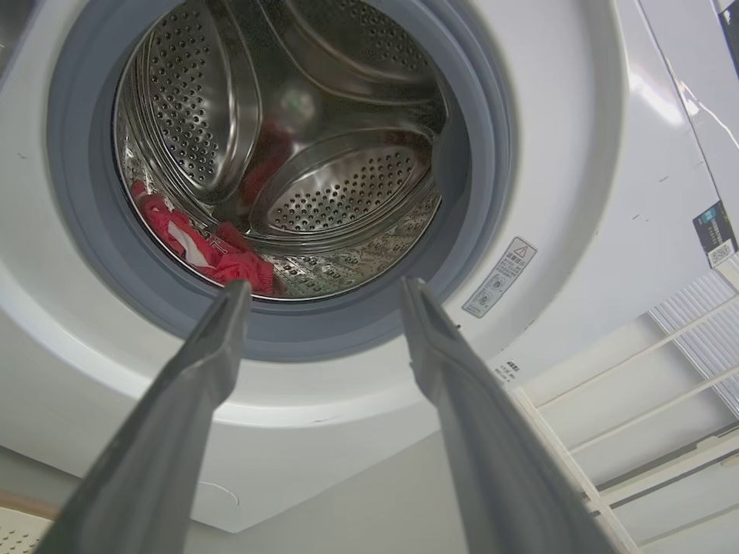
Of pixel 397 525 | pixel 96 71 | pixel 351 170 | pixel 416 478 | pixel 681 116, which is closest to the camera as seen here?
pixel 96 71

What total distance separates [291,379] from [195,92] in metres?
0.486

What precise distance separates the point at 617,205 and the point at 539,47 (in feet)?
0.437

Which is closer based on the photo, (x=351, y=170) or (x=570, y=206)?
(x=570, y=206)

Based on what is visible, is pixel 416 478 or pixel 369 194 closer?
pixel 369 194

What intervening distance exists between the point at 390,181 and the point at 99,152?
49.9 cm

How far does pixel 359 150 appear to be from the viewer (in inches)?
25.90

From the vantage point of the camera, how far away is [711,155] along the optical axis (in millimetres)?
286

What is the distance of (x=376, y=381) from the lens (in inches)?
16.17

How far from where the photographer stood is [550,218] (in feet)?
1.045

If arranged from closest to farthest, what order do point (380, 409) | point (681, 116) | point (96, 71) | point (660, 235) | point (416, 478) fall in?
1. point (96, 71)
2. point (681, 116)
3. point (660, 235)
4. point (380, 409)
5. point (416, 478)

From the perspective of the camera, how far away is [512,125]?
274 millimetres

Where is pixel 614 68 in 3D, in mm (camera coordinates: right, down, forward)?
(155, -132, 245)

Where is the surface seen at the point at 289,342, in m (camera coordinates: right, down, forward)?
(-0.079, 0.065, 0.371)

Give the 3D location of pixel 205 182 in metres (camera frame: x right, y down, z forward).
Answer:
(-0.293, -0.169, 0.649)

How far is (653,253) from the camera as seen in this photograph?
0.331 metres

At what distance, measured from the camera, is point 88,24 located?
0.202 m

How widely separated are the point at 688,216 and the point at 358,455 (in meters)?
0.398

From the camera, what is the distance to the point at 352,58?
0.564 meters

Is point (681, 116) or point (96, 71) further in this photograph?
point (681, 116)

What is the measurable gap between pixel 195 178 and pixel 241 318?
2.103 feet

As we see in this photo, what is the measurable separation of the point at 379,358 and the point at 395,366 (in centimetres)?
2.0

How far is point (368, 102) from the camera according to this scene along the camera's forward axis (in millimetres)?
609
